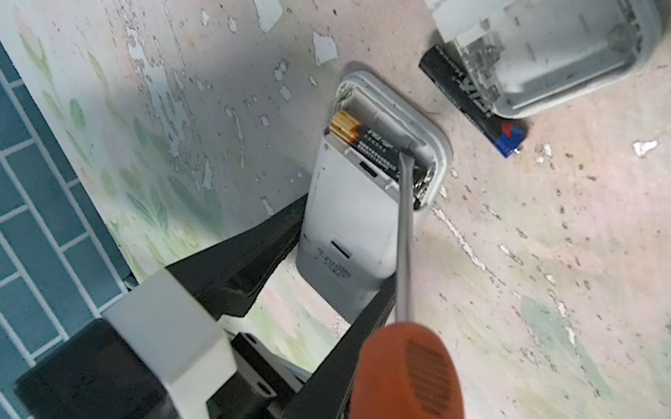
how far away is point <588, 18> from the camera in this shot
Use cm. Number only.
11.7
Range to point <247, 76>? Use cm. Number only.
26.3
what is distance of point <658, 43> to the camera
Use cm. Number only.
11.4
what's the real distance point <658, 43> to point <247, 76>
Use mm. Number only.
195
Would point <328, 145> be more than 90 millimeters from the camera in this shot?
yes
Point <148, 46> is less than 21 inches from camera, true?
yes
